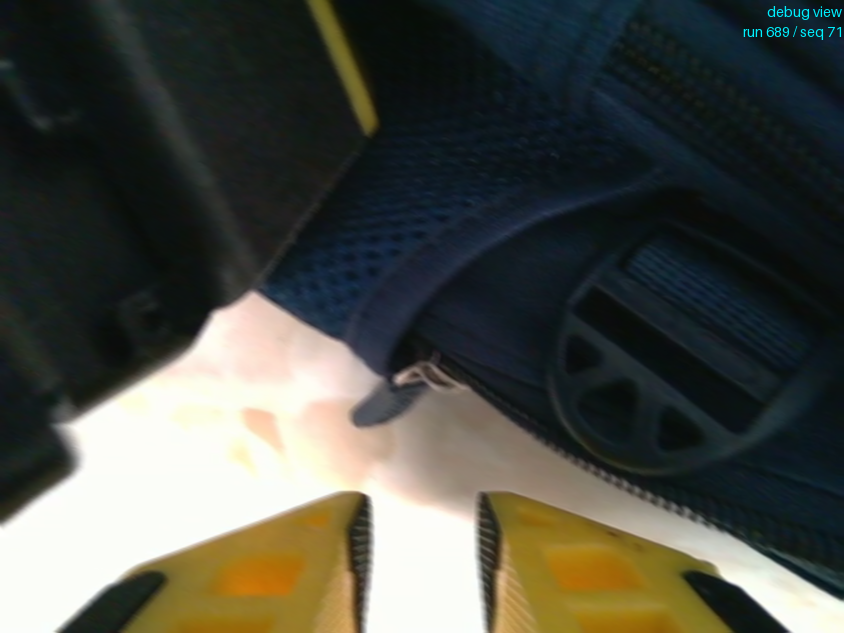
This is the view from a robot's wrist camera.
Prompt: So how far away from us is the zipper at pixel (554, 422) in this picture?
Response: around 8.1 centimeters

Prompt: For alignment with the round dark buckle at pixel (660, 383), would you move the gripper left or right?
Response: right

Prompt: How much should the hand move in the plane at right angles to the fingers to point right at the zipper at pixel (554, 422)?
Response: right 2.0 centimeters, then up 2.3 centimeters

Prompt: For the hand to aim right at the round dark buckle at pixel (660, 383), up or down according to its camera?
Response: up

